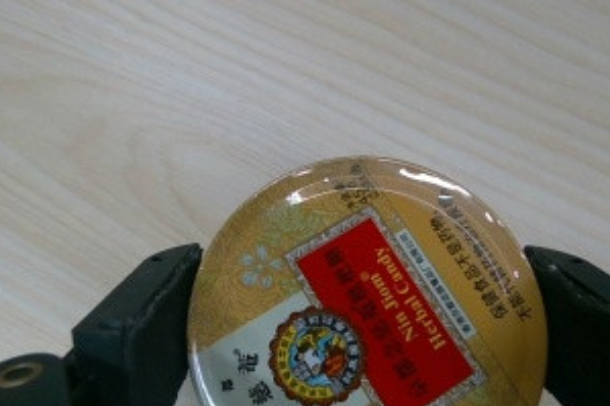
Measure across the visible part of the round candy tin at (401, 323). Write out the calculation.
Real size ≈ 6.1 cm
Edge pixels: (190, 323), (543, 323)
Size in pixels = 543 - 190 = 353 px
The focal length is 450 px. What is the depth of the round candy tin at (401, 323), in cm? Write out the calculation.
Depth = focal length × real size / size in pixels = 450 × 6.1 / 353 = 7.8 cm
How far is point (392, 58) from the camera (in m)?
0.172
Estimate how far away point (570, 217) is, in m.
0.160
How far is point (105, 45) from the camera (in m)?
0.164
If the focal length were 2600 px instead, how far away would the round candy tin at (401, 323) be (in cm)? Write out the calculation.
Depth = focal length × real size / size in pixels = 2600 × 6.1 / 353 = 44.9 cm
